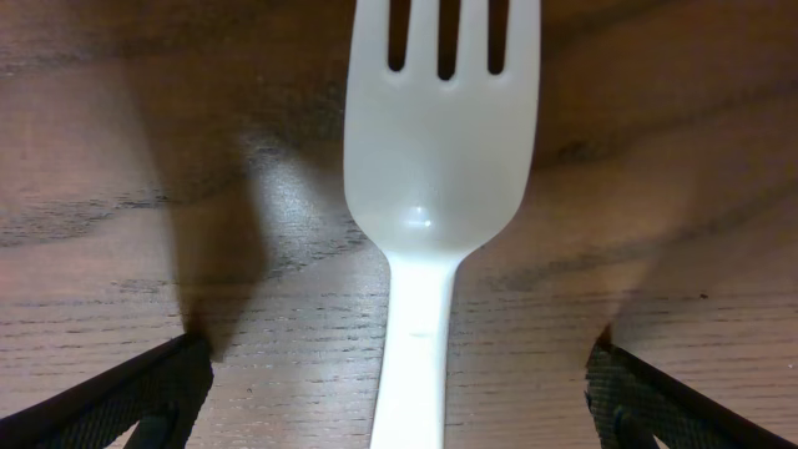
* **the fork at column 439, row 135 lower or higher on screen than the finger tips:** higher
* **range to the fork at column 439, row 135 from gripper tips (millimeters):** 61
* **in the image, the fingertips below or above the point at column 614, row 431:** above
